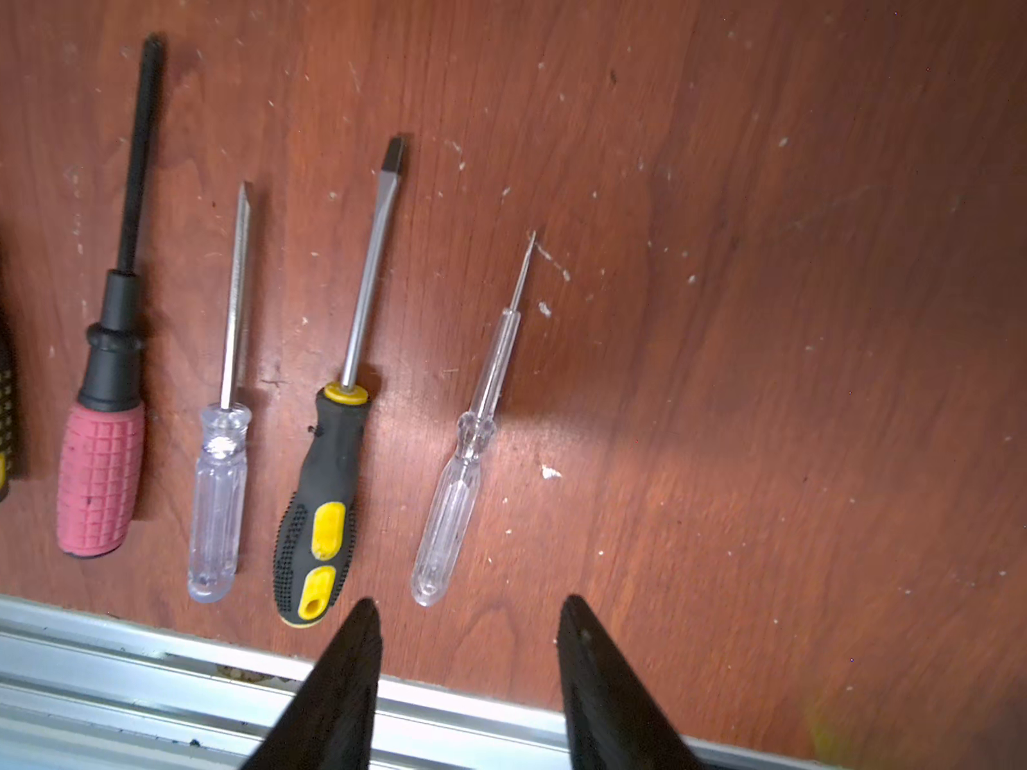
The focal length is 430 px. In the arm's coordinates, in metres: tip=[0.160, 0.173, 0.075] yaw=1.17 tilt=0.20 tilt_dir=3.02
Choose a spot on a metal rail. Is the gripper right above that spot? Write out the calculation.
Metal rail: pixel (78, 652)
Going straight down, the gripper lands at: (479, 476)
Error right in the picture ≈ -0.177 m
Error up in the picture ≈ -0.088 m
Picture right, in the arm's axes = (cos(yaw), sin(yaw)) = (cos(1.17), sin(1.17)) = (0.390, 0.921)
Picture up, in the arm's axes = (-sin(yaw), cos(yaw)) = (-0.921, 0.390)
Move = error right * picture right + error up * picture up = -0.177 * (0.390, 0.921) + (-0.088) * (-0.921, 0.390) = (0.012, -0.197) m
New position = tip + move = (0.160, 0.173) + (0.012, -0.197) = (0.172, -0.024) m
Distance to move = sqrt(0.012^2 + (-0.197)^2) = 0.197 m
Lined up (within 0.02 m)? 0.197 >= 0.02, so no
